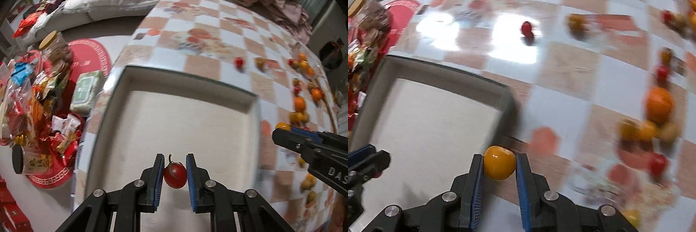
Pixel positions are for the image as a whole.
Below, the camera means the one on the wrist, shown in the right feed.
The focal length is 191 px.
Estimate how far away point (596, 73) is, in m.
0.192
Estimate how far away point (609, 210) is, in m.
0.062
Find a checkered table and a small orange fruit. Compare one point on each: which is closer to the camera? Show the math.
Checkered table: pixel (580, 61), depth ≈ 20.0 cm
Small orange fruit: pixel (499, 162), depth ≈ 11.2 cm
Compare the depths: 11.2 < 20.0
Closer to the camera: small orange fruit
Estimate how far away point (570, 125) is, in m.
0.187
